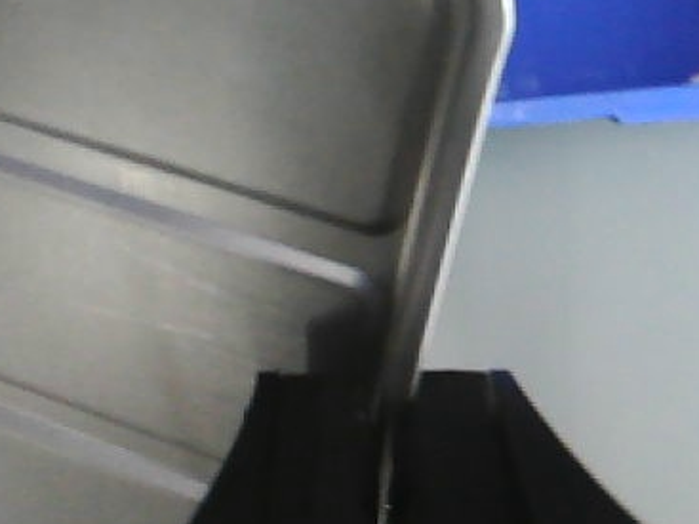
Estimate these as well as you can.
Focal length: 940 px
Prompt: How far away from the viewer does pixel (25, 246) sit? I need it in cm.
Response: 13.1 cm

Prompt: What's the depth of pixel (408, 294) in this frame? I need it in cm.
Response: 11.9 cm

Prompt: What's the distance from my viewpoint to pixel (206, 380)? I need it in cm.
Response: 13.2 cm

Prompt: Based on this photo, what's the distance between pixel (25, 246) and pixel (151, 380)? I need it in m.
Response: 0.025 m

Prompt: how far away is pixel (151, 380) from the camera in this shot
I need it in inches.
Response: 5.3 in

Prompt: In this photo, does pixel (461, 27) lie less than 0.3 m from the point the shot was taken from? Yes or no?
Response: yes

